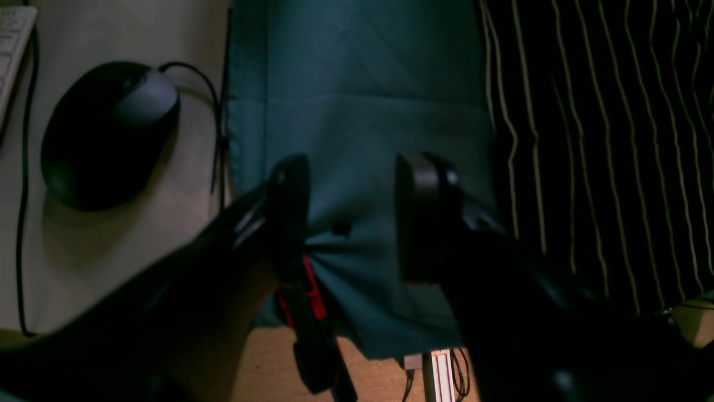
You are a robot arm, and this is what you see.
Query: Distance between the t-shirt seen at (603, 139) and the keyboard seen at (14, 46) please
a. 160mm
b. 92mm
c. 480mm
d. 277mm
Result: c
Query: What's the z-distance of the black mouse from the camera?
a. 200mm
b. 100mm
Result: a
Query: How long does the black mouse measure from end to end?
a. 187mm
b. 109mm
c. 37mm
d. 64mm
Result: b
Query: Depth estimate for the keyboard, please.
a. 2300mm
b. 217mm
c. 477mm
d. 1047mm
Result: b
